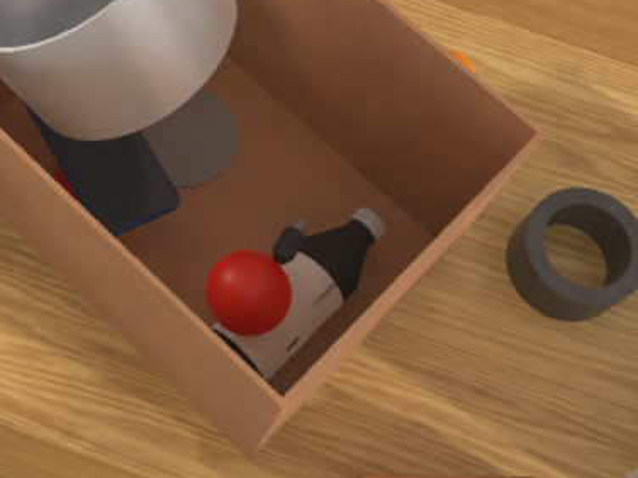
the camera and pixel 331,114 more than 60 centimeters apart? (yes/no) Answer: yes
Say the depth of pixel 601,100. Answer: Estimated at 93 centimeters.
Does the plug at 291,241 sit beyond the 54 centimeters mark from the camera? (yes/no) Answer: yes
